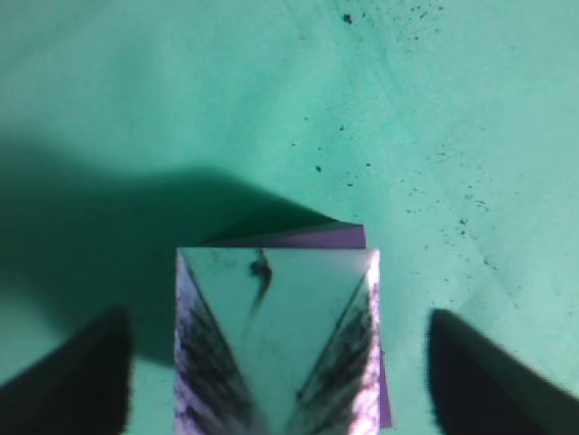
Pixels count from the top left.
The distance from the camera to point (114, 368) is 10.3 centimetres.
The distance of point (114, 368) from point (270, 174) is about 12.8 centimetres.
Seen from the camera, point (294, 202) lies at a depth of 21.7 centimetres.
Seen from the camera, point (297, 28) lies at a depth of 21.8 centimetres.
Comparing point (27, 385) with point (270, 174), the nearer to the camera is point (27, 385).
The depth of point (63, 251) is 21.5 centimetres.
By my estimate, point (475, 112) is 21.9 centimetres from the camera.
Point (63, 251) and point (27, 385) sit about 14.6 centimetres from each other.
